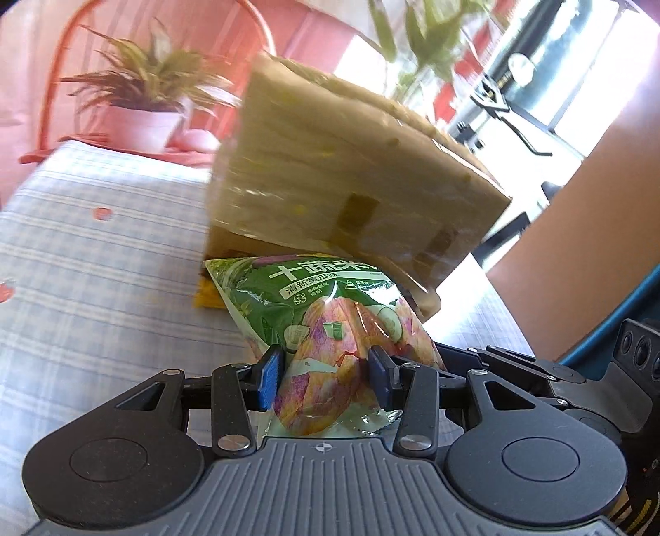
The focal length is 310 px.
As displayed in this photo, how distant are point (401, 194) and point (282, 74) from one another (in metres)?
0.145

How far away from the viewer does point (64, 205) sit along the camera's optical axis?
0.270m

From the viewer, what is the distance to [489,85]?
1.135 m

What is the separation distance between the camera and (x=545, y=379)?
15.4 centimetres

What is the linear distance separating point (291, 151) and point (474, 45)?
26.92 inches

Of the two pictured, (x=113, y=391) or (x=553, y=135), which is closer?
(x=113, y=391)

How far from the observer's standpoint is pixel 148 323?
245 millimetres

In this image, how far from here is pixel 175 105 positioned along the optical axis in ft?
1.400

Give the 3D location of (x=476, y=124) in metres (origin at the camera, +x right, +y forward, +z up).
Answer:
(0.730, 1.211, 0.741)

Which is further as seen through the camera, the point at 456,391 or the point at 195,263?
the point at 195,263

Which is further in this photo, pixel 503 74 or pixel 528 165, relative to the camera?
pixel 503 74

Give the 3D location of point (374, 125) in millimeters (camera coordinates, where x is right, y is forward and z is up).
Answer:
(38, 209, 115)

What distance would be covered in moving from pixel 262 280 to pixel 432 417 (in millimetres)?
126

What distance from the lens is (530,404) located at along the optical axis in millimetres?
70

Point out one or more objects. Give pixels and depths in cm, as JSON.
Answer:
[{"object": "tape-wrapped cardboard box", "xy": [342, 182], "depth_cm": 24.5}, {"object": "potted plant", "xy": [142, 107], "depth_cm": 39.7}, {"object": "yellow snack packet", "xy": [208, 295], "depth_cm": 28.6}, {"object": "checked tablecloth", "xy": [103, 264], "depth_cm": 25.6}, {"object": "green snack bag", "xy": [326, 326], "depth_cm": 14.4}]

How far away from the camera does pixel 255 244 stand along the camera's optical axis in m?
0.279

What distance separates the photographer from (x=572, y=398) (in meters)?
0.126

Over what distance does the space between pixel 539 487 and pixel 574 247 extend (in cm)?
69.6
